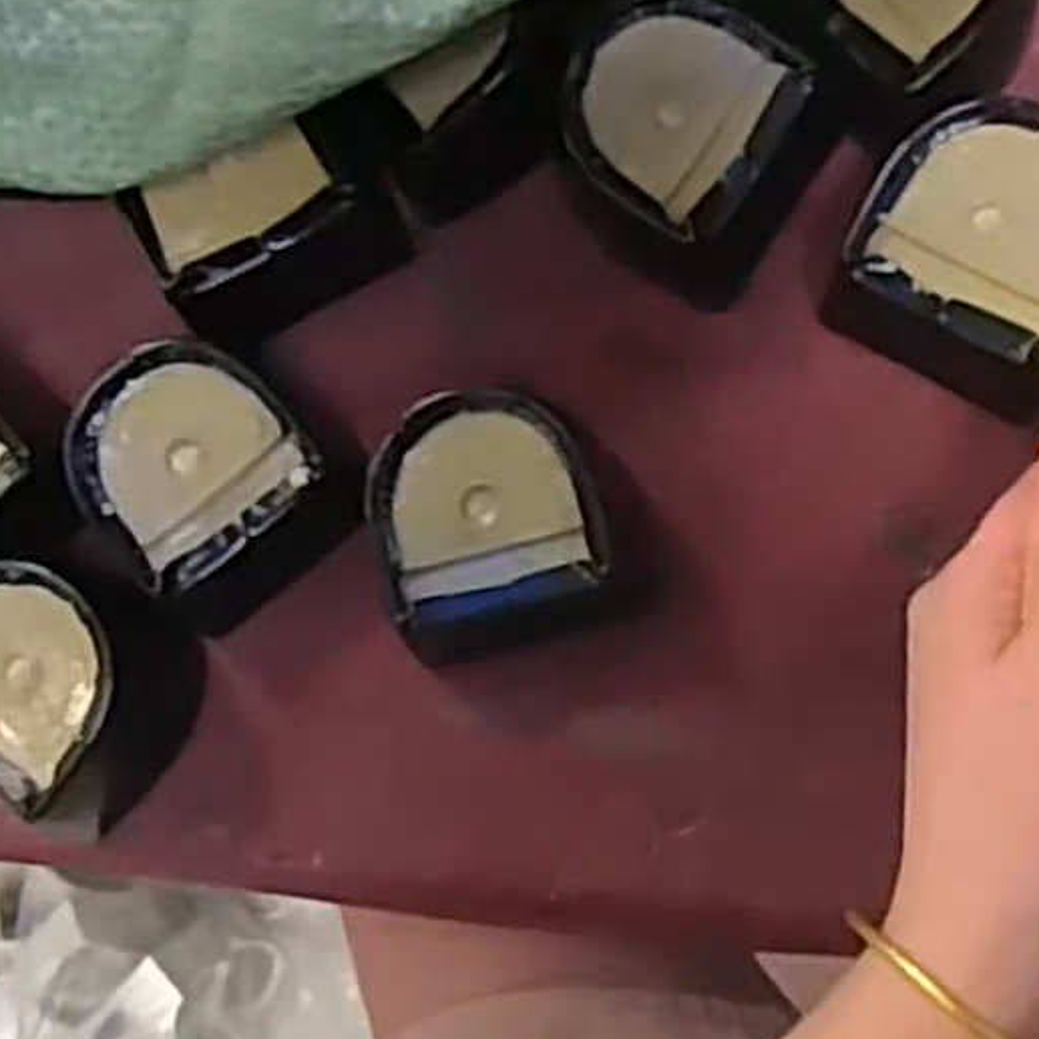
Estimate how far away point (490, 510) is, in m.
0.363
